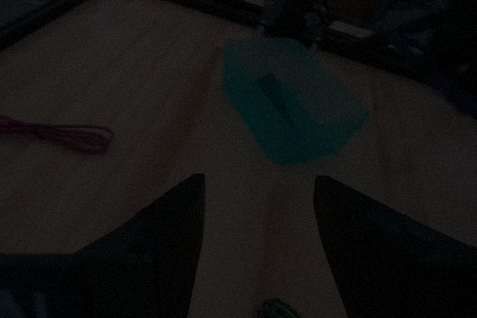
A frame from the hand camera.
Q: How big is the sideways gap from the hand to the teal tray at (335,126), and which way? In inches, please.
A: 4.1 inches right
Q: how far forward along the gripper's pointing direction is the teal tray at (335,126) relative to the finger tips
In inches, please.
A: approx. 10.5 inches
